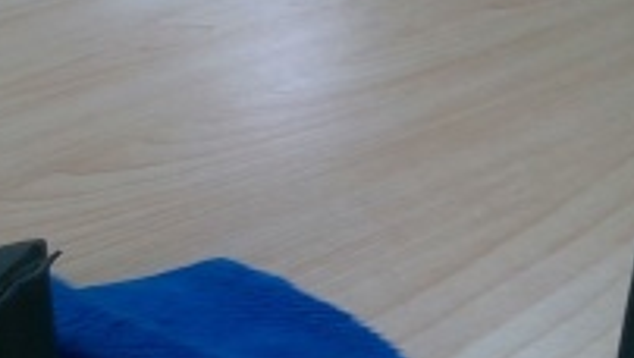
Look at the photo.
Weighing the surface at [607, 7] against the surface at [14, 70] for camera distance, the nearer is the surface at [14, 70].
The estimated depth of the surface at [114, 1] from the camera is 11.9 inches.
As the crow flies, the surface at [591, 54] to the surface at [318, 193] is 5.6 inches.
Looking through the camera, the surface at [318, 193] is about 8.9 inches away.
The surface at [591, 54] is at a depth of 11.6 inches.
